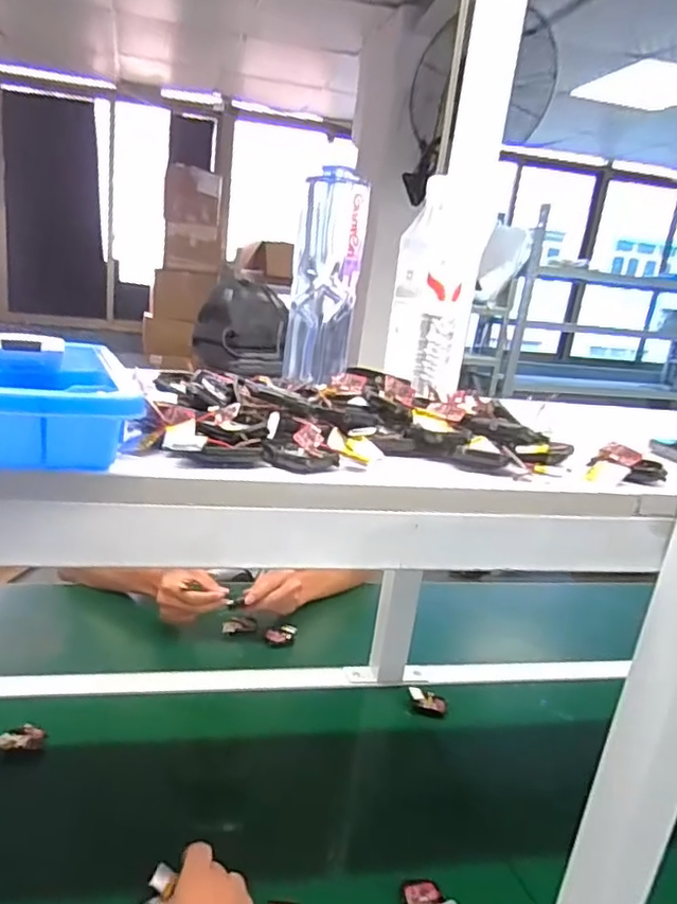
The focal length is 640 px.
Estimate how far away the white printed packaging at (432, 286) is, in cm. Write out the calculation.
Edge pixels: (460, 181), (412, 386)
Actual size ≈ 21.8 cm
Size in the image = √((460 − 412)² + (386 − 181)²) = 211 px
Depth = focal length × actual size / size in the image = 640 × 21.8 / 211 = 66.1 cm
